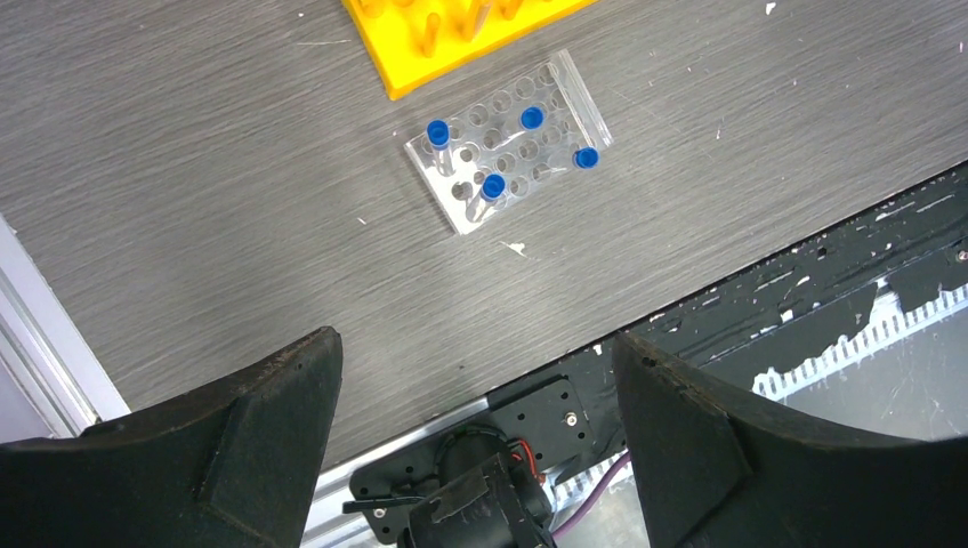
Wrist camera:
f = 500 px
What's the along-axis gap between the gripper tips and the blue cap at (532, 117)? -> approximately 18.5 centimetres
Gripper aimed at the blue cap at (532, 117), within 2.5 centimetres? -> no
